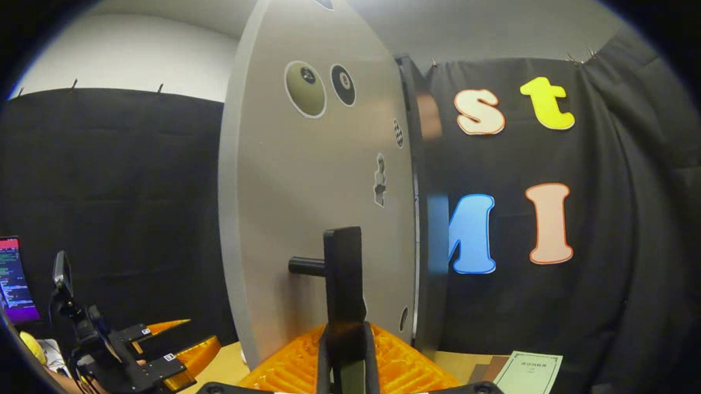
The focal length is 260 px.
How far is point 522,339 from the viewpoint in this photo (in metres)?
0.563

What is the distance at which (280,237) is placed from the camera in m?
0.127

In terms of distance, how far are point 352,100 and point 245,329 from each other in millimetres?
232

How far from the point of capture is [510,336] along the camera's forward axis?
59.3cm

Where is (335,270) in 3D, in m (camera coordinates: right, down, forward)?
(-0.007, 0.038, 0.108)

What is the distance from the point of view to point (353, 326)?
116 mm

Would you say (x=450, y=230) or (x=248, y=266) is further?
(x=450, y=230)

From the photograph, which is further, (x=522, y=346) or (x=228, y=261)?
(x=522, y=346)

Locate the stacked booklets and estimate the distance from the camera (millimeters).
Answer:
(525, 377), 325 millimeters

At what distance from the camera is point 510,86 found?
0.721 metres

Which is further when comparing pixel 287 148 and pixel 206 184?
pixel 206 184

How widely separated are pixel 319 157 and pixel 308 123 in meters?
0.029

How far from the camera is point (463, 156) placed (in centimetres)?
79.4

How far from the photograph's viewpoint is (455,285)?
74.4 cm

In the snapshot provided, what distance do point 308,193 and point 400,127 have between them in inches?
11.38

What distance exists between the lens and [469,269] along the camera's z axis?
0.730m

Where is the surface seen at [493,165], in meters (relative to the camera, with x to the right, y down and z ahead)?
(0.483, -0.132, 0.739)

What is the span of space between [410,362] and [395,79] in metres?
0.464
